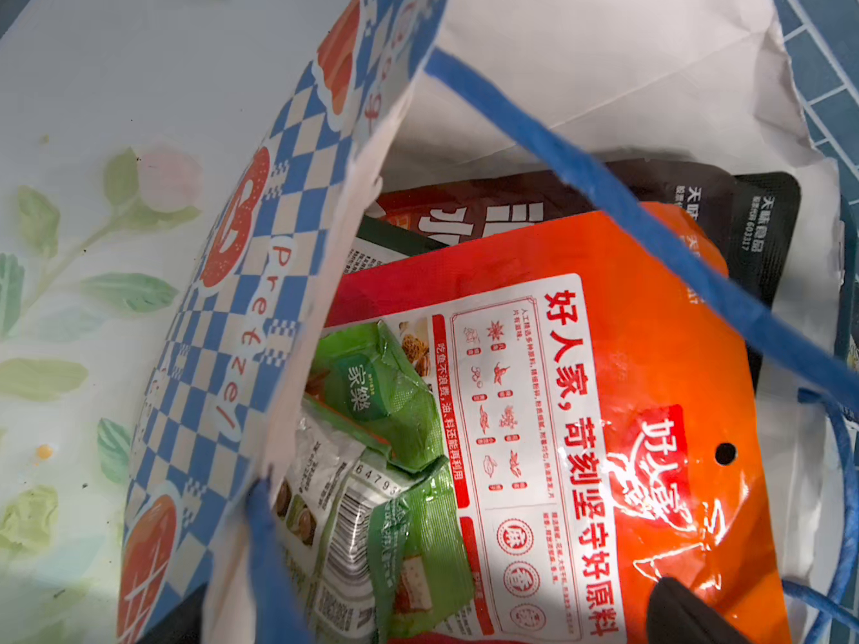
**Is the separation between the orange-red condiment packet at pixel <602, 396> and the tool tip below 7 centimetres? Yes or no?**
no

